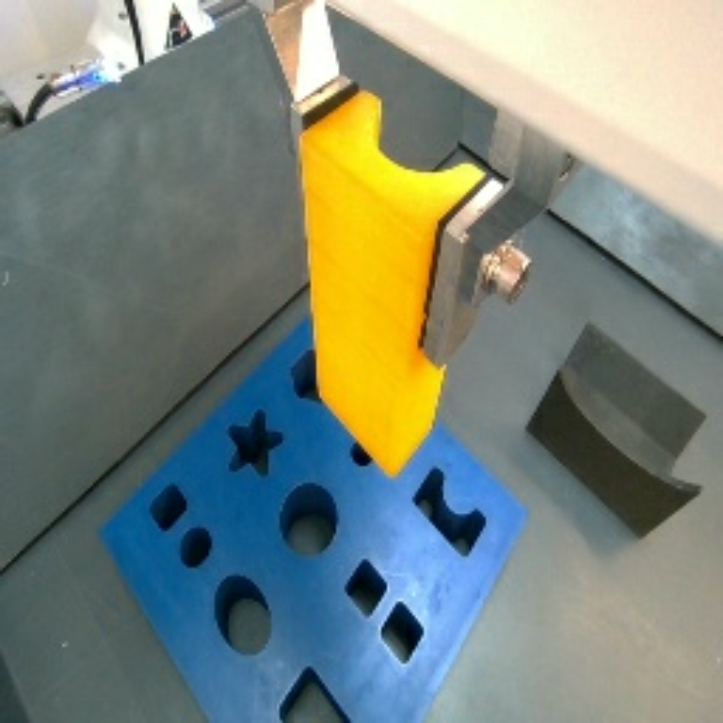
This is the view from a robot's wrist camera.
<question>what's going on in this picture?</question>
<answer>A gripper is holding a yellow block with a curved notch above a blue board with shaped holes, with a dark block with a curved cutout sitting off to the right on a grey surface.</answer>
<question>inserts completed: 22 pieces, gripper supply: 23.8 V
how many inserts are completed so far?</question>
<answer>22 pieces have been inserted so far.</answer>
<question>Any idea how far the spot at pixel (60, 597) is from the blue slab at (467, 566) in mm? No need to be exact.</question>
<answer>Around 315 millimetres</answer>
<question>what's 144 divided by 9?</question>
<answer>it's 16</answer>
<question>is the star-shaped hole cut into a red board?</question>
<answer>no, the board is blue</answer>
